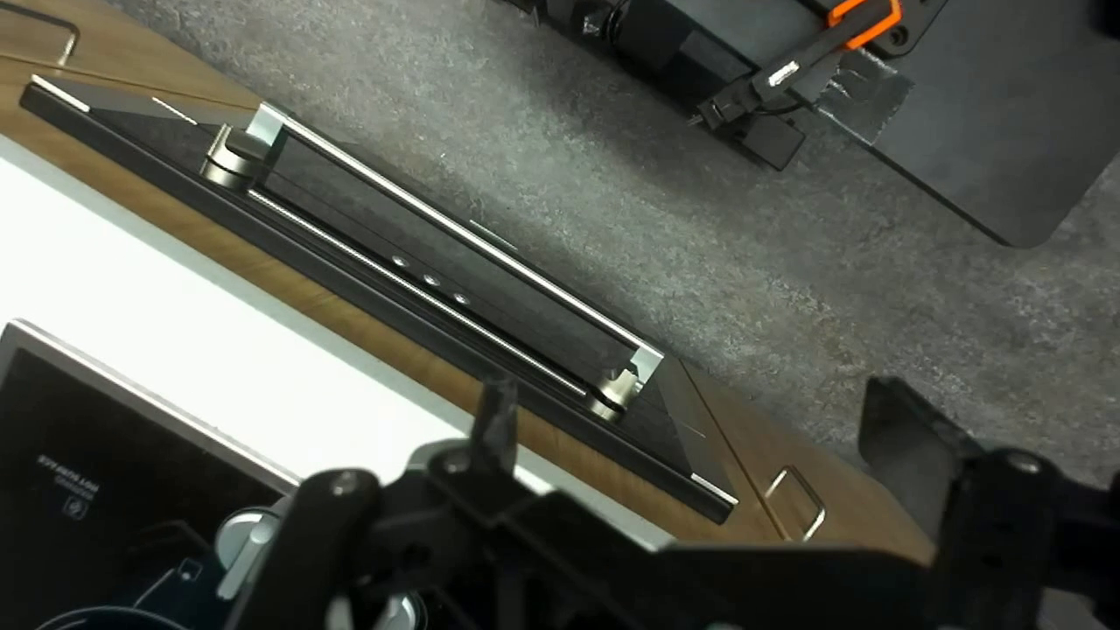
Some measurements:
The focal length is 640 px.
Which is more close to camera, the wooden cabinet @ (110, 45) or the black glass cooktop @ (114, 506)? the black glass cooktop
